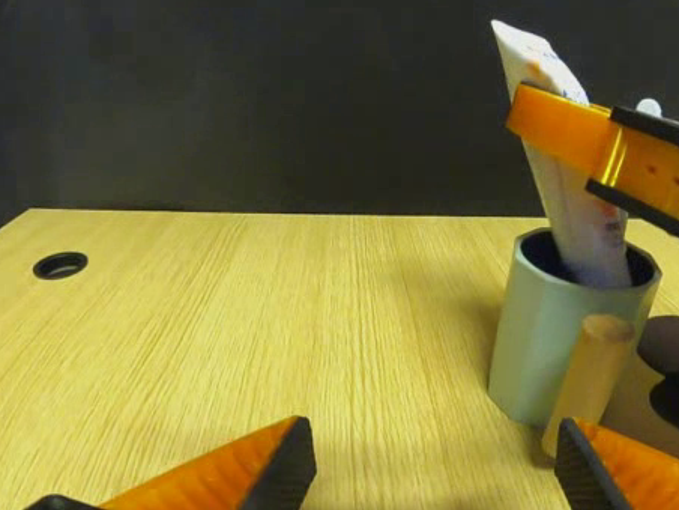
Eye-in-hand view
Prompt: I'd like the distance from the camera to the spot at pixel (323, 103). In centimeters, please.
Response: 47.2 cm

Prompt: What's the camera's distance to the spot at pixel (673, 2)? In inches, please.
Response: 14.1 in

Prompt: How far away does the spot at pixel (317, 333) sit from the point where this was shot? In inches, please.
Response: 13.5 in

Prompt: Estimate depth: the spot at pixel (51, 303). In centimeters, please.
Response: 36.8 cm

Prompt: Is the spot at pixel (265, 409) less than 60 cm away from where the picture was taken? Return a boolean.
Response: true

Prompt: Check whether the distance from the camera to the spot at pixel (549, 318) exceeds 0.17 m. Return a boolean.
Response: true

